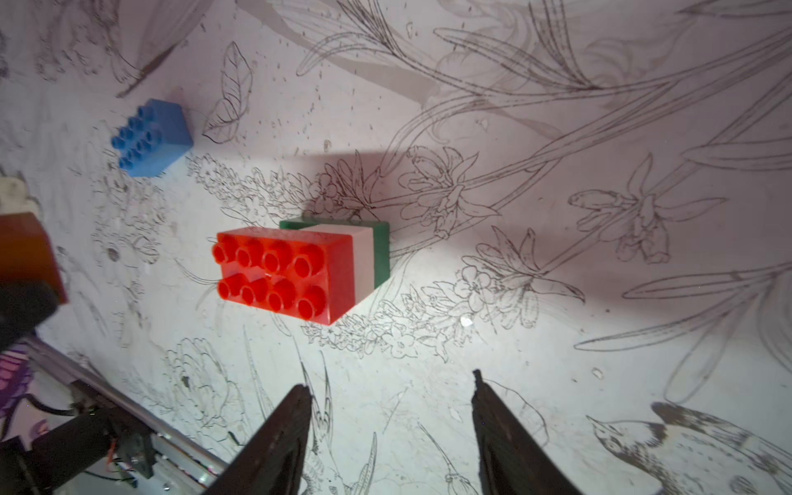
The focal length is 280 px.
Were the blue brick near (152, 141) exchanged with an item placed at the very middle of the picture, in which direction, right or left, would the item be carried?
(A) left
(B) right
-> A
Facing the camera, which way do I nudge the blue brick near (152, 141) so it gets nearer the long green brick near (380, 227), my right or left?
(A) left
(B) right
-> A
